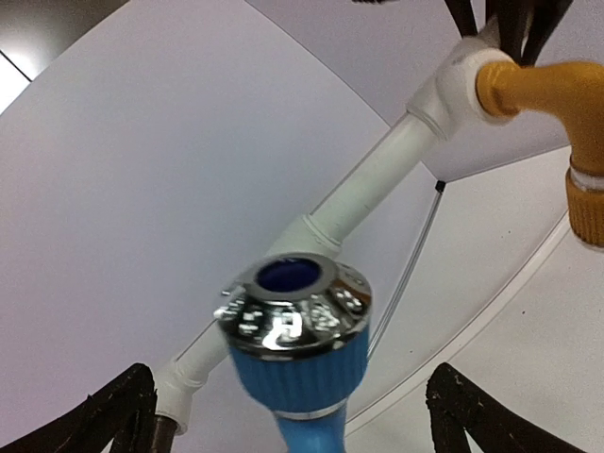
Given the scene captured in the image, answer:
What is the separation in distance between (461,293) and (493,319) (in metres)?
0.103

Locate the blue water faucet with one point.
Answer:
(300, 363)

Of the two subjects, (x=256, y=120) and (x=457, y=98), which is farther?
(x=256, y=120)

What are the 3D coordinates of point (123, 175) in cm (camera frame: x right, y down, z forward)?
(-31.5, -8.4, 53.3)

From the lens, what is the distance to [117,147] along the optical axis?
53.4 cm

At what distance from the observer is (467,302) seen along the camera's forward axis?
511mm

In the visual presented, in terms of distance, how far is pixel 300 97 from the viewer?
2.333 feet

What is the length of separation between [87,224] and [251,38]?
552 mm

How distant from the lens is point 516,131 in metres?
0.581

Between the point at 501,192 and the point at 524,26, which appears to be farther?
the point at 501,192

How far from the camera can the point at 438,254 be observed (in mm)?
668

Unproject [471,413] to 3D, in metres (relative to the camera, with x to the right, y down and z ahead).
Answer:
(0.047, 0.051, 0.066)

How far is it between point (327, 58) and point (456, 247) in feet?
1.788

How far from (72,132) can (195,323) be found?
43.5 cm

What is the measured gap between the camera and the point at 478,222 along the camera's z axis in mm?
616

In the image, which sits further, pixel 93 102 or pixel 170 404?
pixel 93 102

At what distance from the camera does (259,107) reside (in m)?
0.664

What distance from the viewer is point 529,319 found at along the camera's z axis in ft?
1.240
